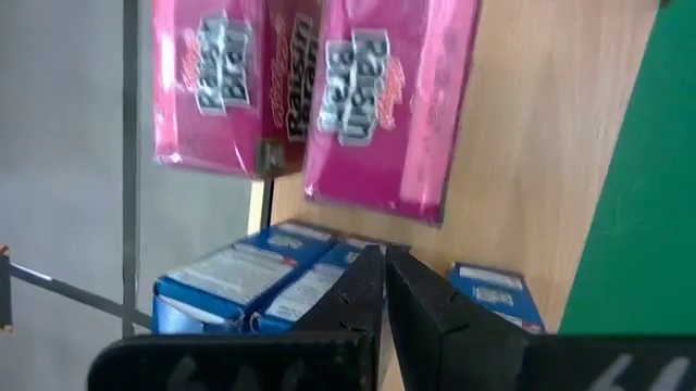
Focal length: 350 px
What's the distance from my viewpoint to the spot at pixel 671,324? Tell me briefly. About 22.7 centimeters from the camera.
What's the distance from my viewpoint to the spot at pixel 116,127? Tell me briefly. About 138.7 centimeters from the camera.
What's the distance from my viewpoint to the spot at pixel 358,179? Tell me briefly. About 10.4 centimeters from the camera.
